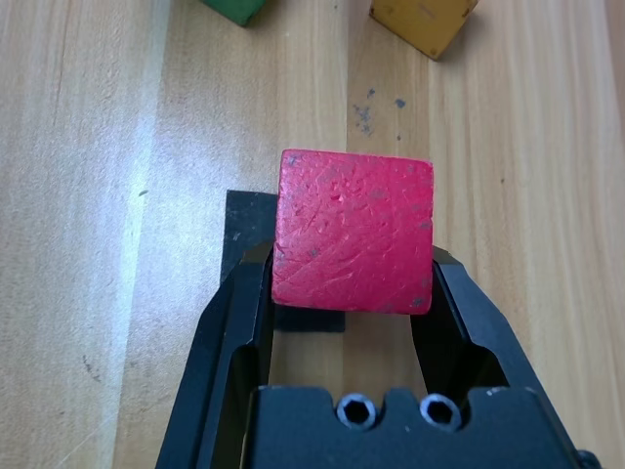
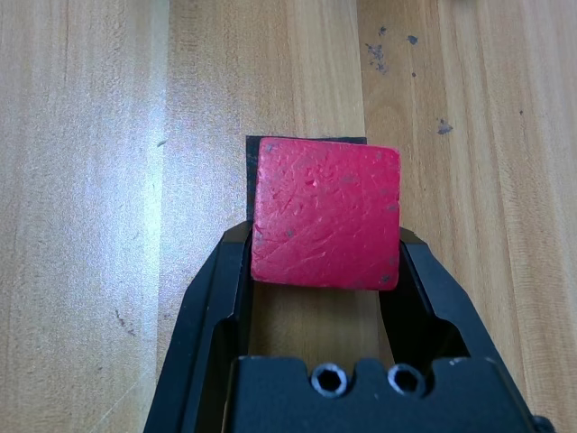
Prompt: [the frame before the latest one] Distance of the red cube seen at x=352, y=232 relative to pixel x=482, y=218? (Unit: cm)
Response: 9.6 cm

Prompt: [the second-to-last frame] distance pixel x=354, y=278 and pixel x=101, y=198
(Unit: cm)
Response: 10.6 cm

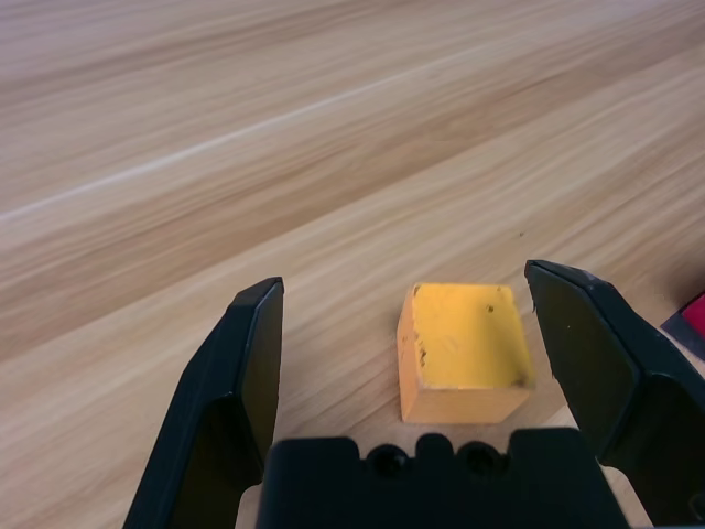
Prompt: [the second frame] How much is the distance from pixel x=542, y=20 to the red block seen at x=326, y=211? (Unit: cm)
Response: 16.1 cm

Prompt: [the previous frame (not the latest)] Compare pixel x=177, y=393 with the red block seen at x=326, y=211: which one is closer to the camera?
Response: pixel x=177, y=393

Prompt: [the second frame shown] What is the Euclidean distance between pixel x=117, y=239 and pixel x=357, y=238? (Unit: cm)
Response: 8.4 cm

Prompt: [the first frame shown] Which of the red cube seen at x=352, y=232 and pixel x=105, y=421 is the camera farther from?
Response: pixel x=105, y=421

